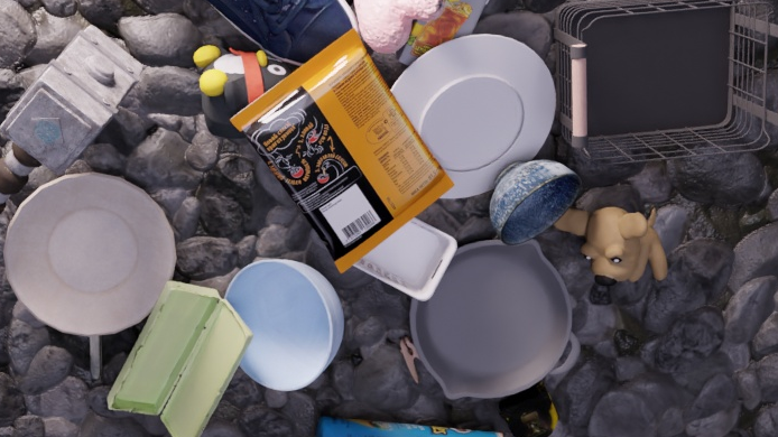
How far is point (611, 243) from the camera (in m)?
1.149
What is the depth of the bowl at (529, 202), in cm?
117.8
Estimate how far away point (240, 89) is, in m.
1.064
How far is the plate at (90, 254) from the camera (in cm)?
116.6
